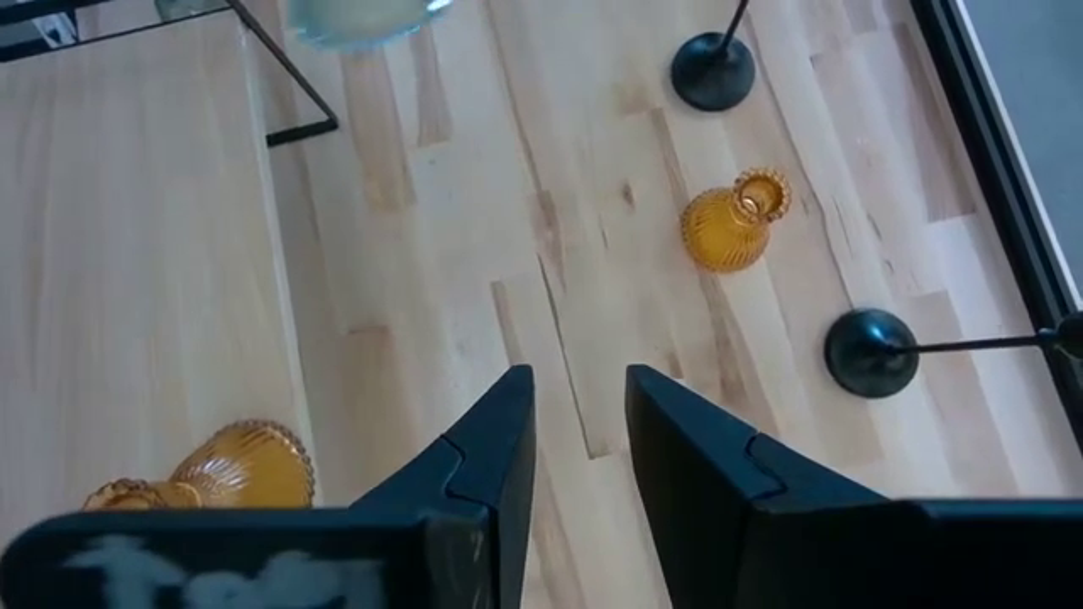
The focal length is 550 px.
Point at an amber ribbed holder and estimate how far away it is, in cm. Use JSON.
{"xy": [728, 217], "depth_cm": 39.7}
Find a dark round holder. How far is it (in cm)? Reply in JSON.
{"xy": [713, 70], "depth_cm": 44.9}
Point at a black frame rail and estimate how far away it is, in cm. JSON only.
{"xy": [307, 132], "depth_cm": 47.6}
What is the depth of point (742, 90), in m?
0.454
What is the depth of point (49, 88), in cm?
33.1
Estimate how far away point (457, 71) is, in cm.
47.9
